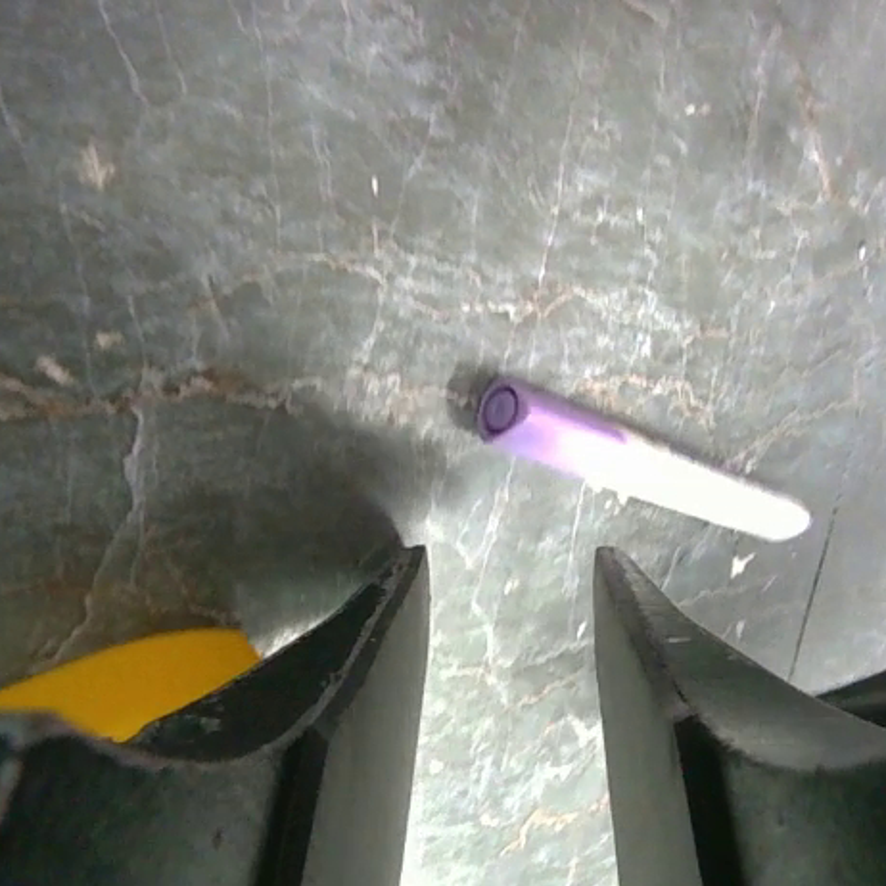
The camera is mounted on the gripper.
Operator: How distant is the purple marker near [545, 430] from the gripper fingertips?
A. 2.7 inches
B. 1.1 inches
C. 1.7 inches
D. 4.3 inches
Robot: B.
